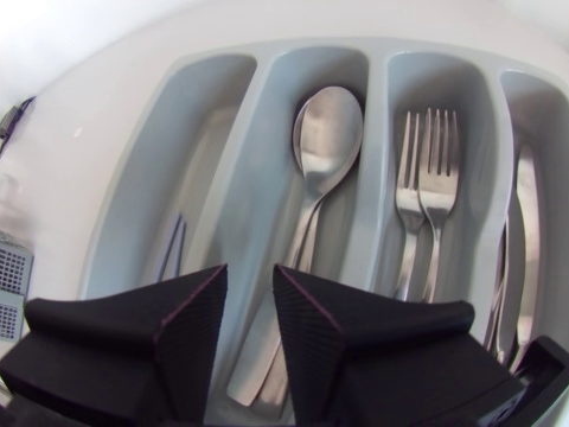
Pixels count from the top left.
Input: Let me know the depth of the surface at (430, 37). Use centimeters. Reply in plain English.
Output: The surface at (430, 37) has a depth from the camera of 18.4 cm.
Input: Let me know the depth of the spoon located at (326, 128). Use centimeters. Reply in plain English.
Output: The spoon located at (326, 128) has a depth from the camera of 14.9 cm.
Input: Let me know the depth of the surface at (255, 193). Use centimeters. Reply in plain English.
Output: The surface at (255, 193) has a depth from the camera of 14.1 cm.
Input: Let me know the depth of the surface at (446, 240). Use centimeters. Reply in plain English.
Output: The surface at (446, 240) has a depth from the camera of 12.4 cm.
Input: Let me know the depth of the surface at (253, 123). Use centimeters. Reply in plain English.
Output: The surface at (253, 123) has a depth from the camera of 12.9 cm.
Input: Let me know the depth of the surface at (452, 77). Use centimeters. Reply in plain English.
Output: The surface at (452, 77) has a depth from the camera of 11.0 cm.
